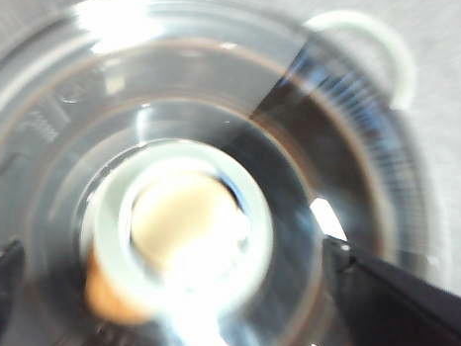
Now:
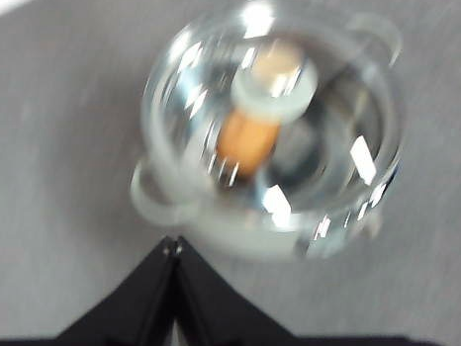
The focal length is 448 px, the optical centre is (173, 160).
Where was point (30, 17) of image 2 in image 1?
out of view
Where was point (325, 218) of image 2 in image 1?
out of view
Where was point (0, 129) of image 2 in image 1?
out of view
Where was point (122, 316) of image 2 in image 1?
on the gripper
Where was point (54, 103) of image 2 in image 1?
out of view
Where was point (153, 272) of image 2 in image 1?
on the gripper
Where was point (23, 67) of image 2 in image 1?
out of view
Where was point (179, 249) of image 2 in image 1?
on the gripper
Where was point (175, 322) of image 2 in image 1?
on the gripper
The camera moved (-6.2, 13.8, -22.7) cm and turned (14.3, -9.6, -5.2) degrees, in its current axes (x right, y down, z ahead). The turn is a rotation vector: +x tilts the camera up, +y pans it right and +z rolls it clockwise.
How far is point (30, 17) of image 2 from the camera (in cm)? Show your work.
Same point in image 1: out of view, so can't triangulate
Depth ≈ 71.4 cm
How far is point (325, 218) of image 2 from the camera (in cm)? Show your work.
Same point in image 1: out of view, so can't triangulate
Depth ≈ 37.2 cm
